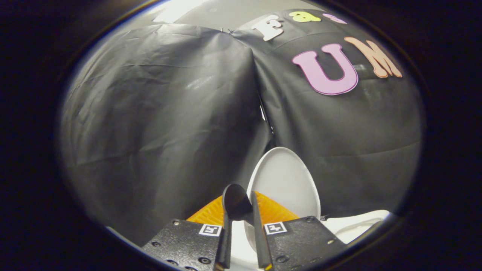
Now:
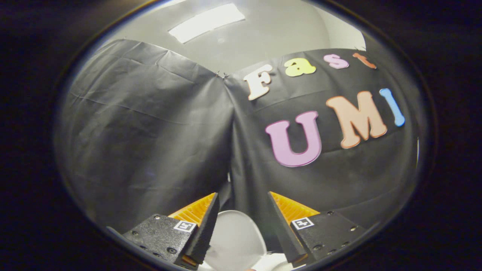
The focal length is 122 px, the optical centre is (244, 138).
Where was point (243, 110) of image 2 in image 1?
[261, 50]
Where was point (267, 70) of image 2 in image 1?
[274, 18]
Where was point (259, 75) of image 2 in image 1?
[267, 23]
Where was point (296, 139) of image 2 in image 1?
[329, 66]
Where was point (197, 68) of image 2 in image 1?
[199, 28]
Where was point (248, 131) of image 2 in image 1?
[274, 65]
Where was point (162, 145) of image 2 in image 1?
[178, 87]
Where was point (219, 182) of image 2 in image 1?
[254, 122]
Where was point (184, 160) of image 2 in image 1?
[208, 97]
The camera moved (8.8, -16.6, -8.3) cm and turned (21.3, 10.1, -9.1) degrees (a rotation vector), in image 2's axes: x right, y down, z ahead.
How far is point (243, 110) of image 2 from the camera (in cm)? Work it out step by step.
Same point in image 1: (261, 50)
Lens distortion: too large to triangulate
Estimated depth ≈ 90.4 cm
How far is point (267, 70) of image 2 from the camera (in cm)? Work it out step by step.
Same point in image 1: (274, 18)
Lens distortion: too large to triangulate
Estimated depth ≈ 89.8 cm
